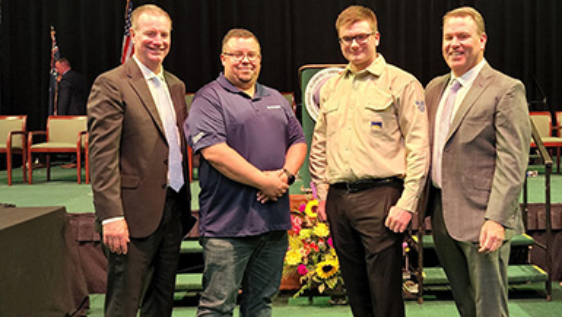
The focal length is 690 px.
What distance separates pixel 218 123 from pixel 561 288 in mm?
3012

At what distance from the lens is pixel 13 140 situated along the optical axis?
25.3ft

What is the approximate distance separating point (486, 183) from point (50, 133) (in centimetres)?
632

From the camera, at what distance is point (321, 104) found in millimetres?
2763

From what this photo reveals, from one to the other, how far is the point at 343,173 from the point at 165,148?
691 millimetres

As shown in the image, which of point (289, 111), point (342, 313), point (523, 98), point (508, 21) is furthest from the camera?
point (508, 21)

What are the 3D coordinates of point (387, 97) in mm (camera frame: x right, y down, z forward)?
(393, -226, 2543)

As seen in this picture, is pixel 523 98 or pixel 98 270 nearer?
pixel 523 98

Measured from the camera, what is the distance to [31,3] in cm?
1023

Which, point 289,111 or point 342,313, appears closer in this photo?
point 289,111

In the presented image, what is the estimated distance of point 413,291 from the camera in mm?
4288

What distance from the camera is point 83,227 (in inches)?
183

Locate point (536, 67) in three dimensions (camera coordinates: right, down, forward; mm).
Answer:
(3735, -1326, 9964)

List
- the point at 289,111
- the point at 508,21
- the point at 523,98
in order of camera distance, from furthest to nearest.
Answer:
the point at 508,21
the point at 289,111
the point at 523,98

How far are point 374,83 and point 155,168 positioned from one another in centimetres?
88

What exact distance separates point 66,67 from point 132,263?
715 centimetres

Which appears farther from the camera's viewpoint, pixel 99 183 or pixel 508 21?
pixel 508 21

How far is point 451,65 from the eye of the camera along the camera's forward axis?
8.00 feet

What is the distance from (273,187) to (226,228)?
24cm

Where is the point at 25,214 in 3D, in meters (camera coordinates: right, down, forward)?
(-1.39, 0.30, 3.87)

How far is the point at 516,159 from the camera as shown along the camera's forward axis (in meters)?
2.28

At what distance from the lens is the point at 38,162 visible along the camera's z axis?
35.2ft

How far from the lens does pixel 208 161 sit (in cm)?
265
